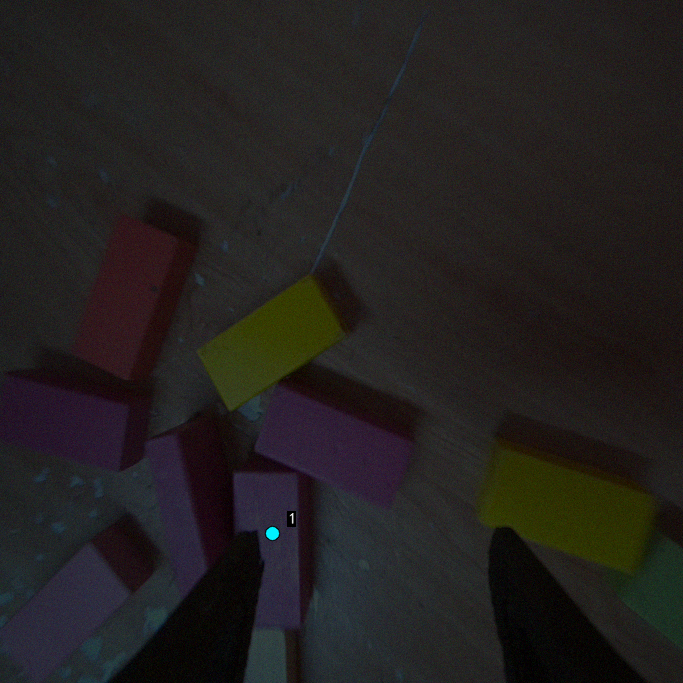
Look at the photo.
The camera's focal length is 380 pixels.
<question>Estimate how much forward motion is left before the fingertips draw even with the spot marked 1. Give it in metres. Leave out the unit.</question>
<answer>0.047</answer>
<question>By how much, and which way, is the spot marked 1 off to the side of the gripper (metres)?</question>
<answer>0.045 to the left</answer>
